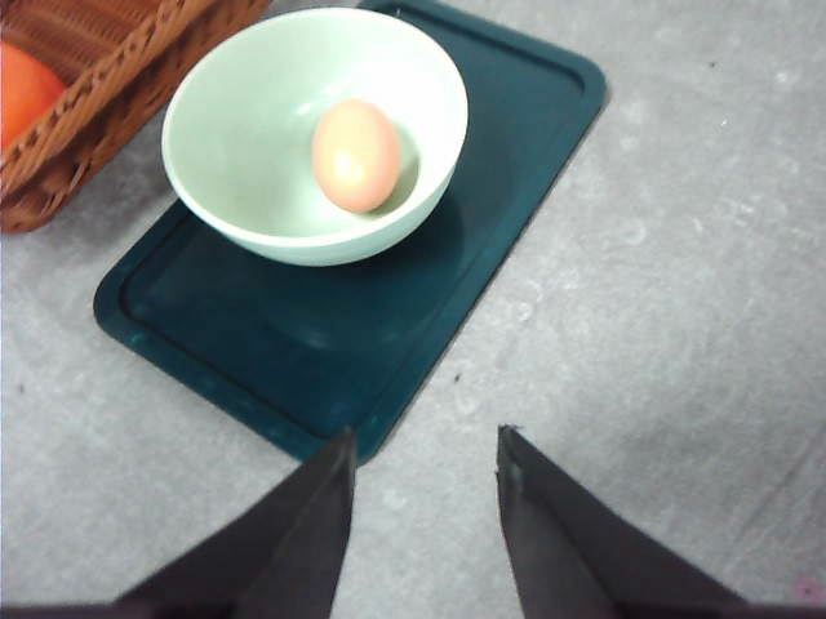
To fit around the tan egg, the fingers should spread 4.2 centimeters.
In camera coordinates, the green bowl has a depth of 29.6 centimeters.
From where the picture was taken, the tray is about 27.9 centimeters away.
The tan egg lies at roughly 27.7 centimeters from the camera.
